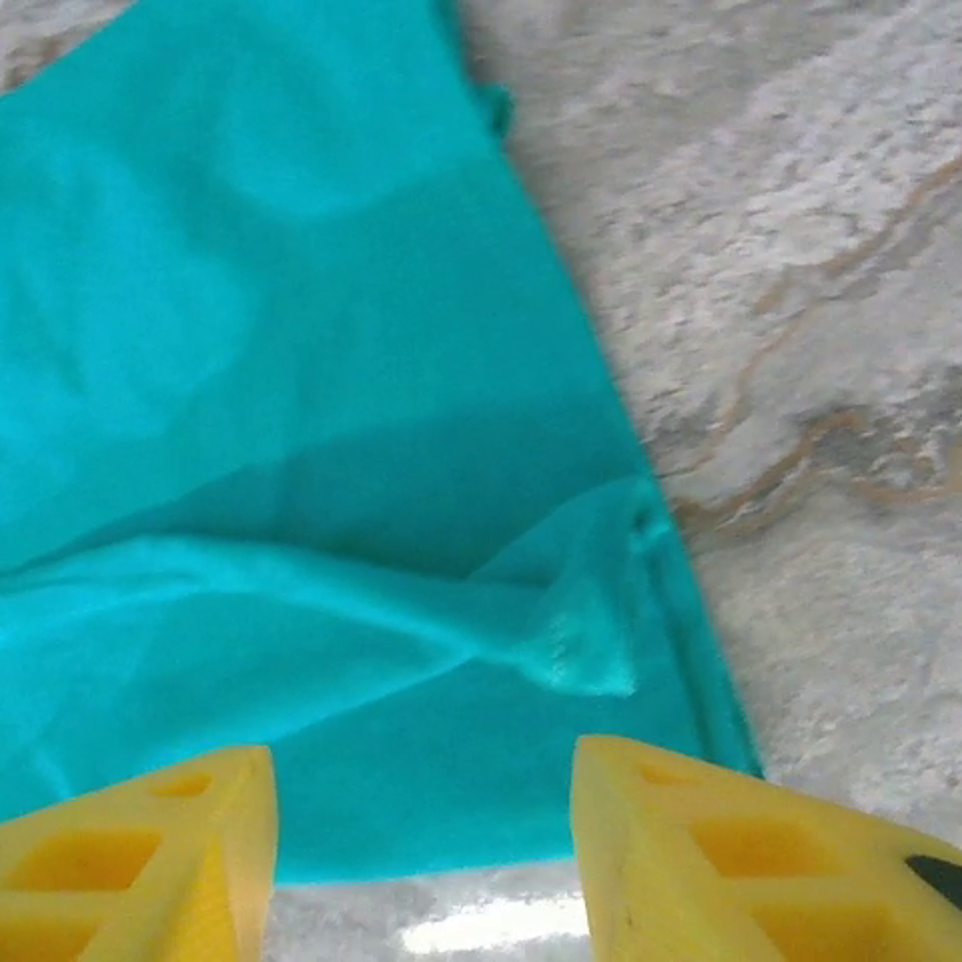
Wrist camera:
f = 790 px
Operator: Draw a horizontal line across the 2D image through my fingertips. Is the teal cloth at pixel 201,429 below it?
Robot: no
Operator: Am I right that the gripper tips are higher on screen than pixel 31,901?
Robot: yes
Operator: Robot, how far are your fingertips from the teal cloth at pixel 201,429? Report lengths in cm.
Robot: 14.2 centimetres
